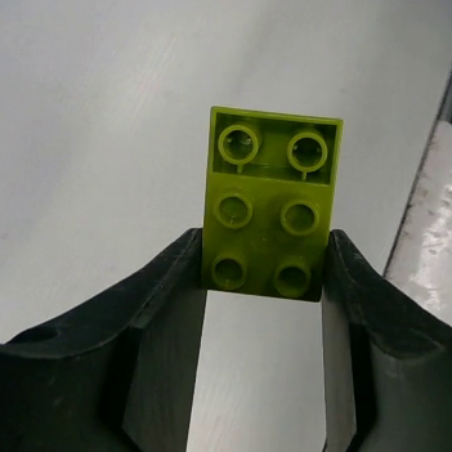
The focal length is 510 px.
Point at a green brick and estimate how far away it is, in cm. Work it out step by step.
Pixel: (273, 162)
Endpoints: (258, 293), (277, 114)
Apparent size = √((277 − 258)² + (293 − 114)²) = 180 px
True size ≈ 4.5 cm
Depth = focal length × true size / apparent size = 510 × 4.5 / 180 = 12.8 cm
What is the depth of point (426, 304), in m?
0.423
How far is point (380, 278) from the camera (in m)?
0.105
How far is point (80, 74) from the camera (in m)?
0.343
